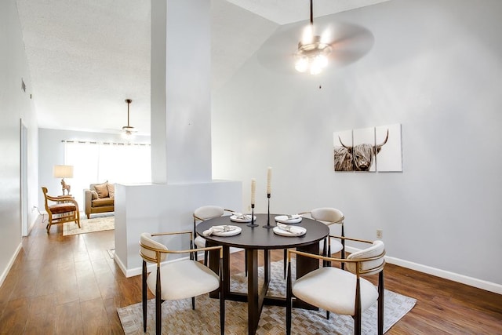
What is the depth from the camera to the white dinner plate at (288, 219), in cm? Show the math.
Opposite edges: (275, 220), (302, 218)
Physical span across the view ≈ 25.2 cm
Span in the image = √((302 - 275)² + (220 - 218)²) = 27 px
Focal length ≈ 250 px
Depth = focal length · physical span / span in the image = 250 · 25.2 / 27 = 233.3 cm
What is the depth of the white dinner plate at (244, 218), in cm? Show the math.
Opposite edges: (229, 217), (256, 219)
Physical span across the view ≈ 24.6 cm
Span in the image = √((256 - 229)² + (219 - 217)²) = 27 px
Depth = focal length · physical span / span in the image = 250 · 24.6 / 27 = 227.8 cm
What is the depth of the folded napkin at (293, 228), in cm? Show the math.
Opposite edges: (276, 226), (306, 232)
Physical span across the view ≈ 23.4 cm
Span in the image = √((306 - 276)² + (232 - 226)²) = 31 px
Depth = focal length · physical span / span in the image = 250 · 23.4 / 31 = 188.7 cm
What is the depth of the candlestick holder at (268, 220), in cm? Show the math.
Opposite edges: (270, 194), (266, 228)
Physical span across the view ≈ 30.2 cm
Span in the image = √((270 - 266)² + (228 - 194)²) = 34 px
Depth = focal length · physical span / span in the image = 250 · 30.2 / 34 = 222.1 cm
